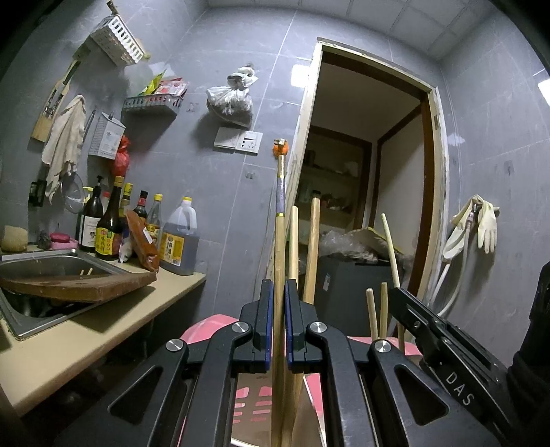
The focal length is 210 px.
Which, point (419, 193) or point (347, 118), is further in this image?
point (347, 118)

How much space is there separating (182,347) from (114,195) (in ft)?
2.244

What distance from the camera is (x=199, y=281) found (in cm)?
63.8

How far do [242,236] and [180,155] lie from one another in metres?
0.401

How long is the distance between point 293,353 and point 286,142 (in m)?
0.759

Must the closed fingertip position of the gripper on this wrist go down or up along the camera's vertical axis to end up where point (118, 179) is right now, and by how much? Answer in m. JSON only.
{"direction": "up", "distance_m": 0.204}

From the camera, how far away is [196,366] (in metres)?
0.063

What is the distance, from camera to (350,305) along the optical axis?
110.9cm

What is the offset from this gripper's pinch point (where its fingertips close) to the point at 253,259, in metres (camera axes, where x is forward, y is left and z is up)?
(0.603, 0.078, -0.060)

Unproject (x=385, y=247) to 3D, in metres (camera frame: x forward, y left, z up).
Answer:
(1.171, -0.668, -0.096)

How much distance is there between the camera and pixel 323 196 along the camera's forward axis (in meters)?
2.079

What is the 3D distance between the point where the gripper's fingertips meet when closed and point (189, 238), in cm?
57.2

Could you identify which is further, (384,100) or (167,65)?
(384,100)

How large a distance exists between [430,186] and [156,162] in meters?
1.263

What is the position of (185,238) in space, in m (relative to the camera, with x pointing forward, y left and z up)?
(0.621, 0.285, -0.020)

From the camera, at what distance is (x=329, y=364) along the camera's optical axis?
5.9cm

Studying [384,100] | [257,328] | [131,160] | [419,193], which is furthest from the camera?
[384,100]

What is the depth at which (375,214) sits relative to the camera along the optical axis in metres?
1.815

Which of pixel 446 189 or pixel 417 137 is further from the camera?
pixel 417 137

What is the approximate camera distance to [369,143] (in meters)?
1.998

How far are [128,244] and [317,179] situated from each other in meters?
1.855

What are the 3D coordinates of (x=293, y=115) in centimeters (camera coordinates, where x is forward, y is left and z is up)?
(73.8, -6.6, 45.8)

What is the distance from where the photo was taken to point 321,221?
2.088 metres

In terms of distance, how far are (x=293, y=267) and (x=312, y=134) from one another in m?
2.229

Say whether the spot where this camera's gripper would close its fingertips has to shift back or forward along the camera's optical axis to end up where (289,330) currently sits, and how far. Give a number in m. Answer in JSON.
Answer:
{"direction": "back", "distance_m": 0.051}

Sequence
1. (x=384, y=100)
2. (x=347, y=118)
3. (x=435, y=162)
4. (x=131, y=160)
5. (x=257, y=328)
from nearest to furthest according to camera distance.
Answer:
(x=257, y=328), (x=131, y=160), (x=435, y=162), (x=384, y=100), (x=347, y=118)

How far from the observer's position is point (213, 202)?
2.383 ft
